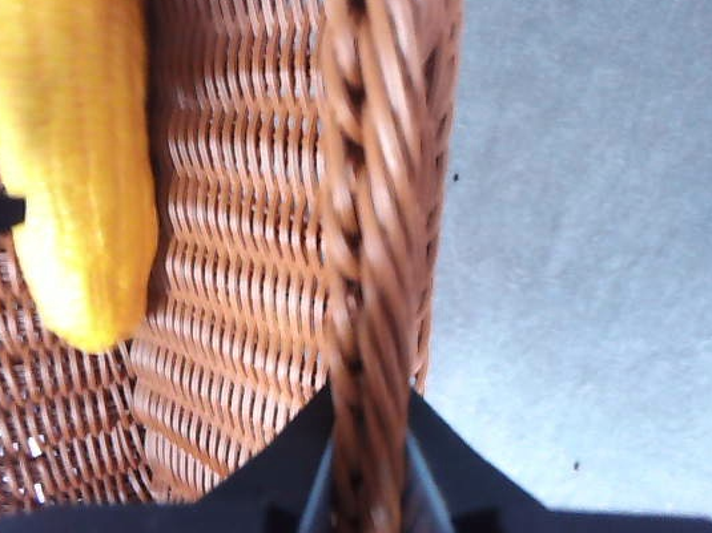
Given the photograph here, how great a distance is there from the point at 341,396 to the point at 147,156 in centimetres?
14.2

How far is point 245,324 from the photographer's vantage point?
0.199 meters

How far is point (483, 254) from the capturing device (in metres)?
0.315

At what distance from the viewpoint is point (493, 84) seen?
0.301m

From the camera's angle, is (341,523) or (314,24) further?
(314,24)

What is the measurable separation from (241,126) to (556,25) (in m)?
0.179

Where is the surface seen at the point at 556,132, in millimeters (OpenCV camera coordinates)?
(98, -66, 293)

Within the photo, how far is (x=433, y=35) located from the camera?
0.092 m

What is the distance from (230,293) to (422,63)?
0.423ft

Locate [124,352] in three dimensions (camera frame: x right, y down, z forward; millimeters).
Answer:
(-93, 35, 245)

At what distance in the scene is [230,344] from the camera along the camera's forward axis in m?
0.205

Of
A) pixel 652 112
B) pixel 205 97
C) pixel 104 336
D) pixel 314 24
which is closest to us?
pixel 314 24

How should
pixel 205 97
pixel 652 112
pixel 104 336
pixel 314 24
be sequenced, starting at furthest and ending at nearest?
1. pixel 652 112
2. pixel 104 336
3. pixel 205 97
4. pixel 314 24

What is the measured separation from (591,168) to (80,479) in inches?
10.41

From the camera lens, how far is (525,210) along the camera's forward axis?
0.304 m

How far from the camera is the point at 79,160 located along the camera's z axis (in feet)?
0.634

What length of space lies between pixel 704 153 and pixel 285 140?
204mm

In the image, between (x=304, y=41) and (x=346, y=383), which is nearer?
(x=346, y=383)

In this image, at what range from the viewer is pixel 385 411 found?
10.3 centimetres

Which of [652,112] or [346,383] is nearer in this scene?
[346,383]

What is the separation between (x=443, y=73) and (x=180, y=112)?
129 mm

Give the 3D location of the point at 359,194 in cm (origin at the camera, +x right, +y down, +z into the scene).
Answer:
(0.1, -1.2, 9.6)

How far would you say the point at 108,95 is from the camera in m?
0.192
